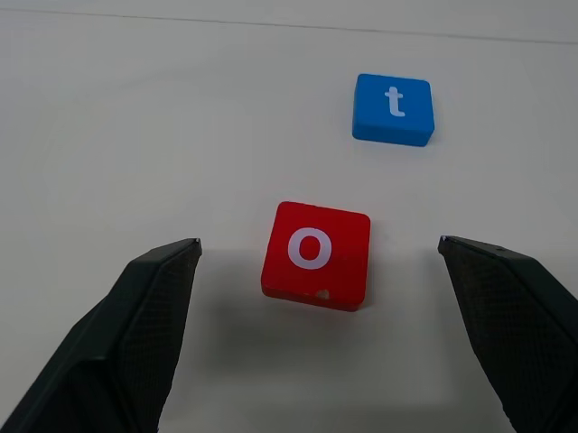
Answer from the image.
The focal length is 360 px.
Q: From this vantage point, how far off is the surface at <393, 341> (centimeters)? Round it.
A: Roughly 11 cm.
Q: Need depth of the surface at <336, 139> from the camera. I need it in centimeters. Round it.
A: 15 cm, roughly.
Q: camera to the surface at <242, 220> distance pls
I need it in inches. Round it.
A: Estimated at 5 in.
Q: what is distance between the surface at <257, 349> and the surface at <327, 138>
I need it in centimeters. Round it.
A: About 9 cm apart.
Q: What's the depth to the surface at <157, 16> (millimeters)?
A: Somewhere near 199 mm.
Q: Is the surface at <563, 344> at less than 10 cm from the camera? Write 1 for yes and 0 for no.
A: 1
